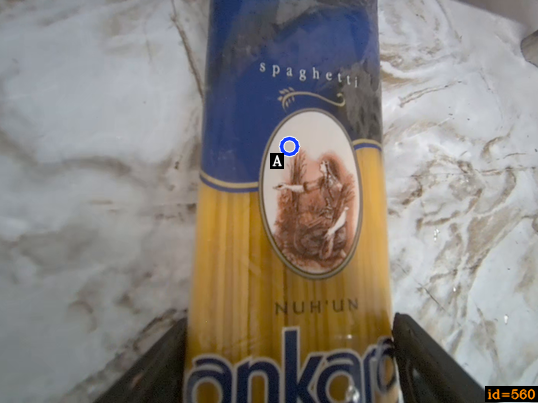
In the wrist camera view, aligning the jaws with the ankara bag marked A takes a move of 0.001 meters to the left and 0.059 meters up.
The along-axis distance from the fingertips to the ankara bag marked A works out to 0.026 meters.
